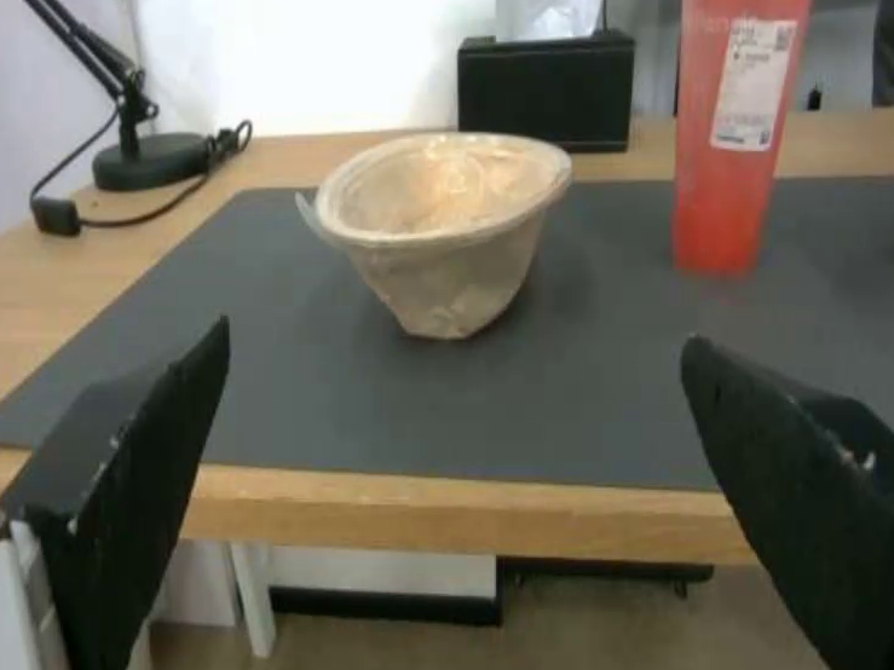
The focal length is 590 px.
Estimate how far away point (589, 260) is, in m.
0.443
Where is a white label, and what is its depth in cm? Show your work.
Pixel: (751, 84)
Edge pixels: (721, 78), (783, 90)
Size in the image = sqrt((783 - 721)^2 + (90 - 78)^2) = 63 px
Physical size ≈ 3.8 cm
Distance = focal length * physical size / size in the image = 590 * 3.8 / 63 = 35.6 cm
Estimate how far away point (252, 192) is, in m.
0.637
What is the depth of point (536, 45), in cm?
66.2
